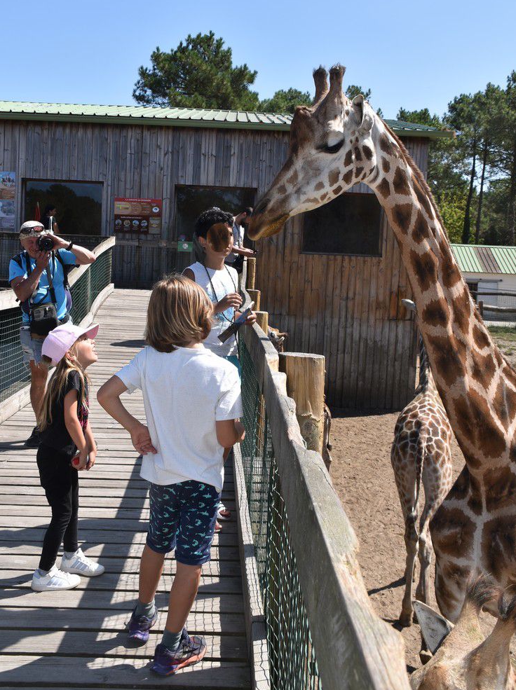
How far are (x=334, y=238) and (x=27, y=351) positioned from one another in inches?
413

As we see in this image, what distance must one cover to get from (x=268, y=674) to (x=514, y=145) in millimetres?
50066

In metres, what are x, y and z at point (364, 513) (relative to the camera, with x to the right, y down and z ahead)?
(1.49, 2.36, 9.64)

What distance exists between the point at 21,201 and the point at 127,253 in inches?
101

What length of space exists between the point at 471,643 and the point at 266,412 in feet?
6.06

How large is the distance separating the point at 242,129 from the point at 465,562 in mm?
12633

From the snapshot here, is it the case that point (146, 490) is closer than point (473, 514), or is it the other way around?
point (473, 514)

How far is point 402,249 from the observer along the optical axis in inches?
130

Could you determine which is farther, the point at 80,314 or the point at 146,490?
the point at 80,314

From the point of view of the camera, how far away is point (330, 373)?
15643 millimetres

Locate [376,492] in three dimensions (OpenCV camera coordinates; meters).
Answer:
(1.81, 2.25, 10.54)

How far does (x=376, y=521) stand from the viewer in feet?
30.6

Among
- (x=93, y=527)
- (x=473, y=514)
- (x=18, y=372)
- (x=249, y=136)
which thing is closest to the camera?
(x=473, y=514)

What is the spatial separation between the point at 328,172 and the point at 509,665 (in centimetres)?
239

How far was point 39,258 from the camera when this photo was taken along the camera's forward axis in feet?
17.8

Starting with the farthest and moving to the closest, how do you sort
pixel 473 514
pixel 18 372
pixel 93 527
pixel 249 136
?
1. pixel 249 136
2. pixel 18 372
3. pixel 93 527
4. pixel 473 514

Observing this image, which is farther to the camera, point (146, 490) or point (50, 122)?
point (50, 122)

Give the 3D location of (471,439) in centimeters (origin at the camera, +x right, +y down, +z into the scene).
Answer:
(100, 44, 323)

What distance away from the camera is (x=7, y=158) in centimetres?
1489

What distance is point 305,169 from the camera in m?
3.41

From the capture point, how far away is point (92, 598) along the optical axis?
143 inches

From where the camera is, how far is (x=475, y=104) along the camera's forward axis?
51.3m

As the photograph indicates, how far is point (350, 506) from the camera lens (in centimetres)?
989
